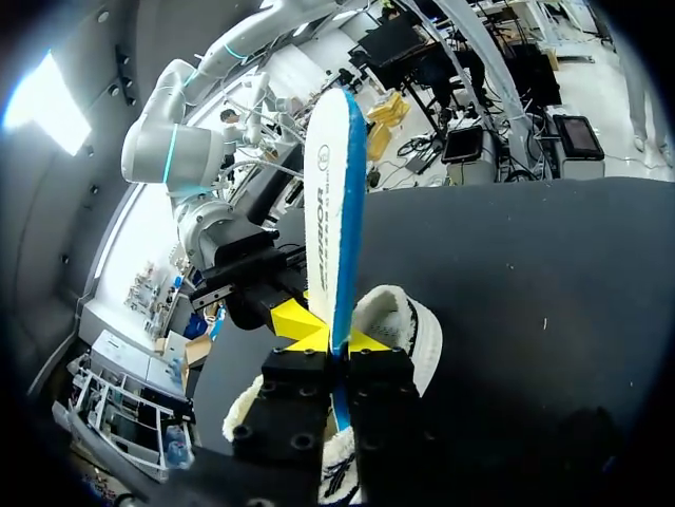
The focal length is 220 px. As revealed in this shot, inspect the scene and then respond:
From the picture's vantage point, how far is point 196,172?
0.26 m

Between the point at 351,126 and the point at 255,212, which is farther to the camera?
the point at 255,212

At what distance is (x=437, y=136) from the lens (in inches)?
61.46

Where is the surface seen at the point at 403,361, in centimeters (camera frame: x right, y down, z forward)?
(2.5, 4.4, 7.6)

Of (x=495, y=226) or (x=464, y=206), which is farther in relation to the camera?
(x=464, y=206)

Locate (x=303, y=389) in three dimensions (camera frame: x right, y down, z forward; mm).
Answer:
(-13, 50, 67)

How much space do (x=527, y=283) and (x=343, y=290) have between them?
0.495 ft

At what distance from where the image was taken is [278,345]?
30.9 cm

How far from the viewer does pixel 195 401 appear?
438 millimetres

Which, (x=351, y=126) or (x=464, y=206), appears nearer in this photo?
(x=351, y=126)

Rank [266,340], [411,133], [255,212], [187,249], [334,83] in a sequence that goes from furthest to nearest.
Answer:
[334,83] → [411,133] → [255,212] → [266,340] → [187,249]

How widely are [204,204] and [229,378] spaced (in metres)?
0.35

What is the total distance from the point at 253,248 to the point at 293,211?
1.241 ft

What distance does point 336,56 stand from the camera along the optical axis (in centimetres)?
462.4

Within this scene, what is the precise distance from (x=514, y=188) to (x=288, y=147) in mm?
1840

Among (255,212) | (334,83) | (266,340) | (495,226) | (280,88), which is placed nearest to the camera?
(495,226)

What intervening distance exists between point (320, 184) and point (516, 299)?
16.4 centimetres

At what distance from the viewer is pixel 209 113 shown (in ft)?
12.06

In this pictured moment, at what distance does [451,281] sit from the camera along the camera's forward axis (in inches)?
7.18

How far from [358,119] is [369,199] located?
0.927 ft

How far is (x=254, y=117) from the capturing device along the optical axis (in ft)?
3.68

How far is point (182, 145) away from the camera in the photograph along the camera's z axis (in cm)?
22.6

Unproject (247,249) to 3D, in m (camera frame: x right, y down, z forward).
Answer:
(-0.090, 0.001, 0.204)
